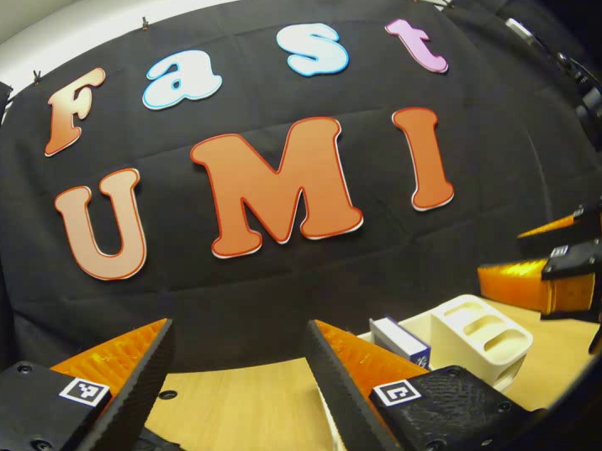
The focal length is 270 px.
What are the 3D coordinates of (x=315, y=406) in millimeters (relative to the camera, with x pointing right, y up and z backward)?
(61, -435, -456)

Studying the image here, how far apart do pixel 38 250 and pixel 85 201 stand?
285mm

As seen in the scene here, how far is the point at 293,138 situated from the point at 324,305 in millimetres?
467

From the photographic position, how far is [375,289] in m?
0.672

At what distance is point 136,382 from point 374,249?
0.633 m

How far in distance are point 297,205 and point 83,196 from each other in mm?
571

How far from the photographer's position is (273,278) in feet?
2.044

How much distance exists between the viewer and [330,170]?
0.615 meters

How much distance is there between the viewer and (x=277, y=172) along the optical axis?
0.595 m

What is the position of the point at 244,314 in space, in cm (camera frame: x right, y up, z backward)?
(-13.3, -25.6, -63.2)

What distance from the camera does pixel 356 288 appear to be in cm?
66.2

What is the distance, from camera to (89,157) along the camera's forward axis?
0.542 meters

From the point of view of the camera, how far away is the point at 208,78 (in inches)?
22.32

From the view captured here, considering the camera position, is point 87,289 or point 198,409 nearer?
point 198,409

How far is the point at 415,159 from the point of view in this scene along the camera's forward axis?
65.6 cm

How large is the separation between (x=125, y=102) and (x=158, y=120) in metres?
0.146

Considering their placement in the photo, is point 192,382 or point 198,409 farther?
point 192,382

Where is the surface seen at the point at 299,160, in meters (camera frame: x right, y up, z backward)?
(0.001, 0.167, -0.601)

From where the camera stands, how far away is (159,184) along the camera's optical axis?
56.3cm

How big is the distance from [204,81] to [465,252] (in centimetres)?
91.9
